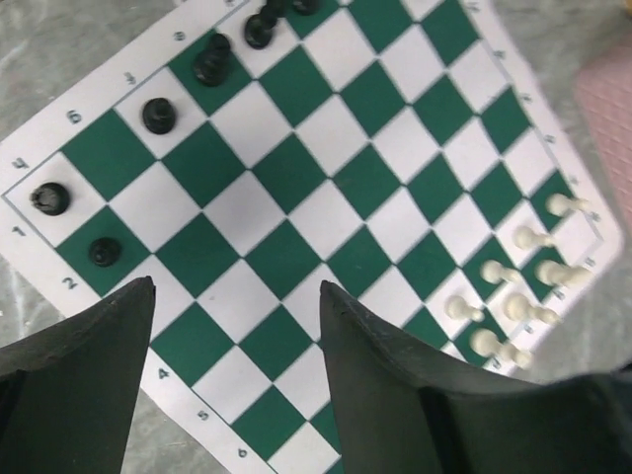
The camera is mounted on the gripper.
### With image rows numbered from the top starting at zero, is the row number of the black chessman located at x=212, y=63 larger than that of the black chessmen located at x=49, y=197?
no

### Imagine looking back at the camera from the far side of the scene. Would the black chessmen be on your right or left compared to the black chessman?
right

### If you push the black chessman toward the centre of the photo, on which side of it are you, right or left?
left

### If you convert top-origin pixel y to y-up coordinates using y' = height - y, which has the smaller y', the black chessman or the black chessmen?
the black chessmen

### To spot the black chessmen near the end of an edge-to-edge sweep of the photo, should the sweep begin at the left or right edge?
right

